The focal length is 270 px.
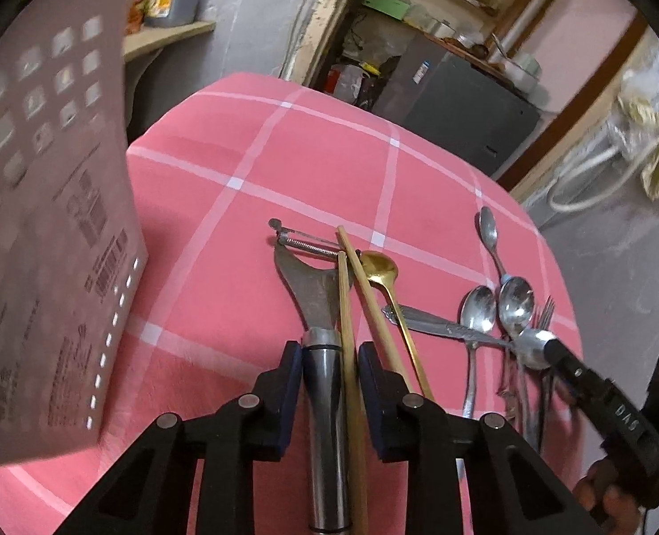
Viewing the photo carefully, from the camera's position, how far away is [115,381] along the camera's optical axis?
0.287 ft

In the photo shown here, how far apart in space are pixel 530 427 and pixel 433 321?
0.12m

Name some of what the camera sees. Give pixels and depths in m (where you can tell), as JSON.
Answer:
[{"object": "perforated white holder", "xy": [58, 237]}, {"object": "steel-handled peeler", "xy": [321, 361], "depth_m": 0.110}]

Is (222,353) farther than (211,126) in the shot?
No

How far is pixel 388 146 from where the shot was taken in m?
0.22

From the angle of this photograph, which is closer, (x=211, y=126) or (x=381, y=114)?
(x=211, y=126)

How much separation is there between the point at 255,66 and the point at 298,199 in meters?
0.55

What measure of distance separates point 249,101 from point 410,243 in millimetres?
188

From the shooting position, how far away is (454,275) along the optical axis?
0.622 feet

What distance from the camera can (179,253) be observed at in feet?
0.43

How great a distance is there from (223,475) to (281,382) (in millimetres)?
44

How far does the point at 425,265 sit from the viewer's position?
0.18m

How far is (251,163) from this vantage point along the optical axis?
178 mm

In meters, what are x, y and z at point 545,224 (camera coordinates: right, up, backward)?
(0.689, 0.146, -0.667)

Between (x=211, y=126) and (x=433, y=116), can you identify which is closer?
(x=211, y=126)

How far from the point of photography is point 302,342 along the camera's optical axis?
0.394ft

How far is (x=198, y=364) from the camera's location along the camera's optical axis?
10.8 centimetres

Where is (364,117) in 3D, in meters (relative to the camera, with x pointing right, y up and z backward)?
(0.034, 0.149, -0.241)
